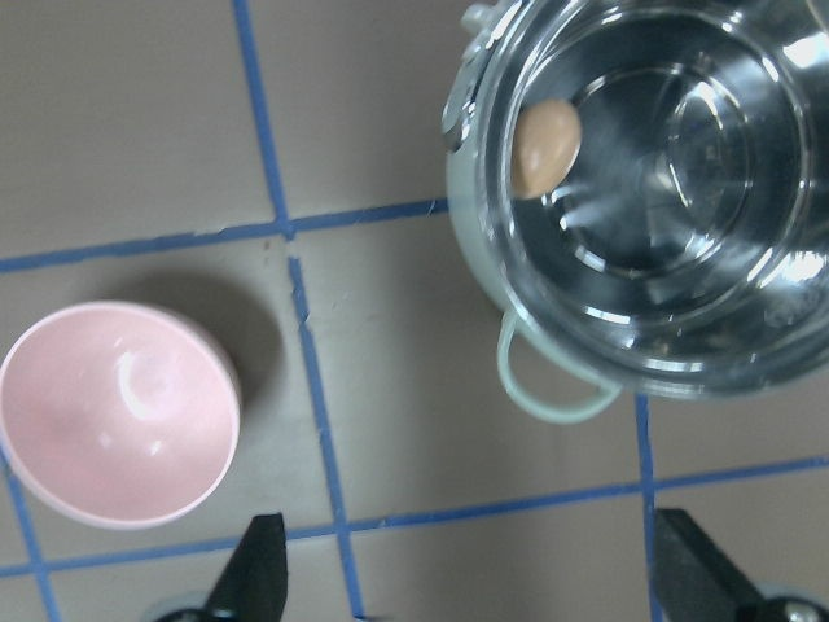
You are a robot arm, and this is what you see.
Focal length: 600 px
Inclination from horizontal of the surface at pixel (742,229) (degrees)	21°
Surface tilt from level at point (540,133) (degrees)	10°
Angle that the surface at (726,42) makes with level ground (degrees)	46°
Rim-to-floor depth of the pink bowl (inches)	2.4 in
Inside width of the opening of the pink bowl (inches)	5.6 in
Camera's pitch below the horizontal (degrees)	79°
